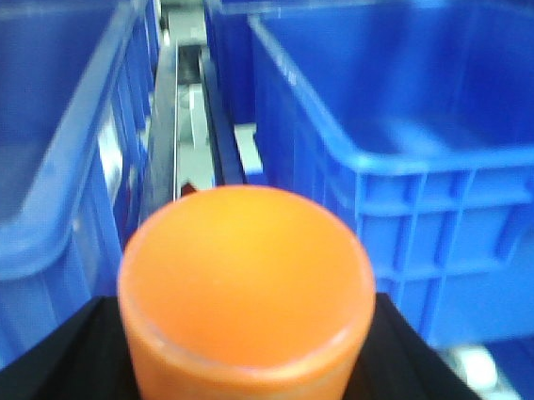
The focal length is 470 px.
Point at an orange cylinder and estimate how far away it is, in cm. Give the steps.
Pixel: (245, 269)
Opposite edges: (121, 311), (373, 311)
Apparent size = 373 - 121 = 252 px
Real size ~ 4.3 cm
Depth = focal length * real size / apparent size = 470 * 4.3 / 252 = 8.0 cm
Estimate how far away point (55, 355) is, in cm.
8.1
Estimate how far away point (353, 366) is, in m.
0.086
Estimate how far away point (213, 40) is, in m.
0.683
